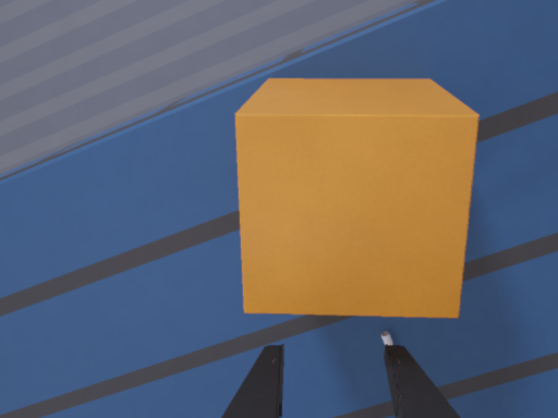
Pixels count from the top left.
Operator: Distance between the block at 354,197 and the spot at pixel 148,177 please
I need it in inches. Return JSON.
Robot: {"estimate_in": 4}
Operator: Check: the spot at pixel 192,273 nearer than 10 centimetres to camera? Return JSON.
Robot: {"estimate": false}
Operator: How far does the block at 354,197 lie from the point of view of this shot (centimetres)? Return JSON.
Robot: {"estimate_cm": 12}
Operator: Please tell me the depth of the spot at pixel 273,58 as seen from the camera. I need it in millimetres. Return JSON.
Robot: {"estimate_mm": 827}
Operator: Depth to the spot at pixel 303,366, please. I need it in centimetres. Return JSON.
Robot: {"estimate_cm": 21}
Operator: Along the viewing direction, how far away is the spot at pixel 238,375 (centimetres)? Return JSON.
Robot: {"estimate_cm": 21}
